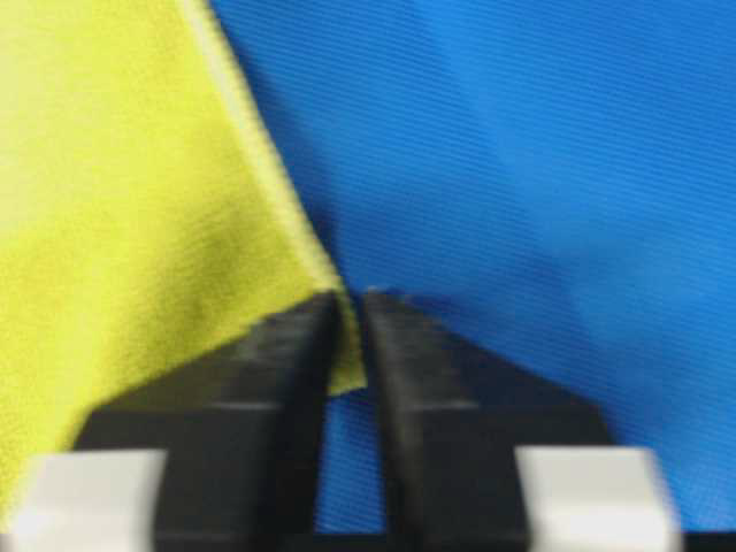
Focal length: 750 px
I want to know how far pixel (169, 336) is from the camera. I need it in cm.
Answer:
15.2 cm
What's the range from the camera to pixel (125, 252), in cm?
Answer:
15.4 cm
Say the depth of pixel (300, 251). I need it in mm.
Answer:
155 mm
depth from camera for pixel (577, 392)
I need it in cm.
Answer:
15.4 cm
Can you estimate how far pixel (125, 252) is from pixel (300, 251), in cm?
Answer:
3.6 cm
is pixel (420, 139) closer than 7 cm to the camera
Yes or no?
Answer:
no
